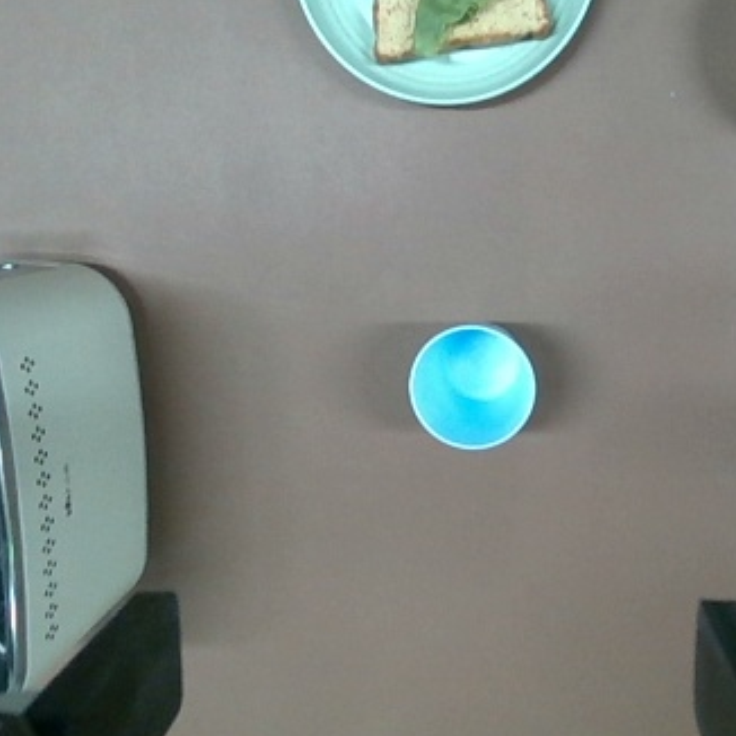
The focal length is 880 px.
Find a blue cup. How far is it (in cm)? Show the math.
Pixel: (470, 380)
Opposite edges: (409, 387), (536, 387)
Size in pixels = 536 − 409 = 127 px
True size ≈ 8.4 cm
Depth = focal length × true size / size in pixels = 880 × 8.4 / 127 = 58.2 cm
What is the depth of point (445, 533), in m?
0.64
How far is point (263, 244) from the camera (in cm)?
61.5
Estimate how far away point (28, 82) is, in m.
0.61
